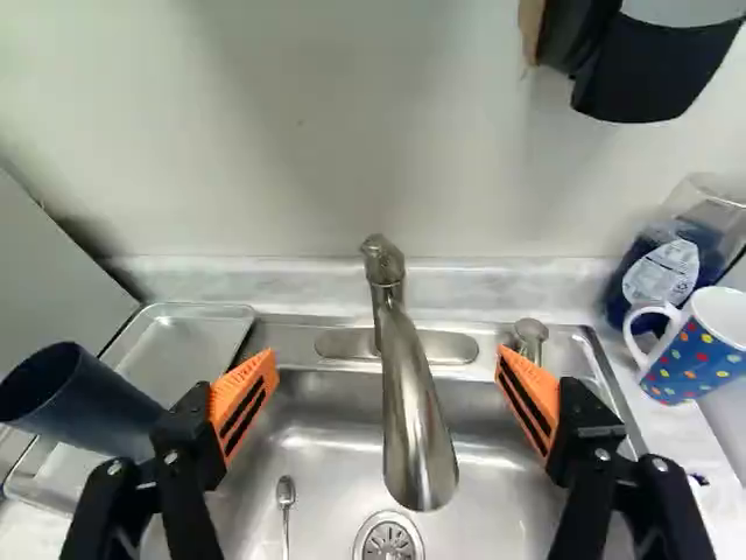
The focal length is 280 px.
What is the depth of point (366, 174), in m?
0.36
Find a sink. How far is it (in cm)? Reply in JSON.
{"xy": [328, 438], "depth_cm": 54.1}
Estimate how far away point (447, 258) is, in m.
0.44
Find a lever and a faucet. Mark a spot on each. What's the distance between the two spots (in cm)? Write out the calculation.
Lever: at (384, 263), depth ≈ 31.0 cm
Faucet: at (416, 443), depth ≈ 17.8 cm
Difference in the image plane ≈ 13.0 cm
Depth difference = 31.0 − 17.8 = 13.2 cm
Distance = √(difference in the image plane² + depth difference²) = √(13.0² + 13.2²) = 18.5 cm
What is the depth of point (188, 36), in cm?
27.1
